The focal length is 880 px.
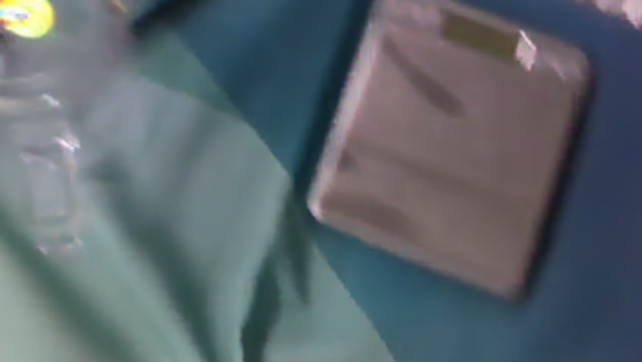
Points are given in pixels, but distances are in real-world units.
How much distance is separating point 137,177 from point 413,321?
15.0 cm

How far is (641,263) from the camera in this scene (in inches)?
17.87

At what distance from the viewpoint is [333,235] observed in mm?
432

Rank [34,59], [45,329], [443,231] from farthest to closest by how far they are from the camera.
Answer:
[443,231]
[45,329]
[34,59]

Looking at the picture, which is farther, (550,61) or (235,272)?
(550,61)

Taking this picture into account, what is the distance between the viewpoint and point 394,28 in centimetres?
45.0

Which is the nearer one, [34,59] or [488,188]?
[34,59]

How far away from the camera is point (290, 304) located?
42.4 centimetres

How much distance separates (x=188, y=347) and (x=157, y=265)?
4.2cm

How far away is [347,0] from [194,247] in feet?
0.479

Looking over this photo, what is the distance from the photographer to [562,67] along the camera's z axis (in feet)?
1.508

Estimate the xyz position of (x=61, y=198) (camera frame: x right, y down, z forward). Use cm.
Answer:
(-12.5, 0.8, 41.5)

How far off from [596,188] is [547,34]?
3.21 inches

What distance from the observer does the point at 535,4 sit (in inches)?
18.57

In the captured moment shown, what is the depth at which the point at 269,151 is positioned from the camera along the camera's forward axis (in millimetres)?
435

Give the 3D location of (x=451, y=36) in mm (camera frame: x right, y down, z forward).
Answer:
(64, -72, 454)

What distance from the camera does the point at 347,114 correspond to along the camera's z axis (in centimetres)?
44.1

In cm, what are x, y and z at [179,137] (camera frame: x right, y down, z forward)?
(-7.0, -2.1, 43.1)

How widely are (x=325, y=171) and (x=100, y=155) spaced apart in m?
0.110

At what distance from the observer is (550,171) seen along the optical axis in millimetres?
445

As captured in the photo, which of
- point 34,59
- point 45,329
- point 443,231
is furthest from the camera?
point 443,231

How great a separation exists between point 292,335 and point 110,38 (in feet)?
0.602
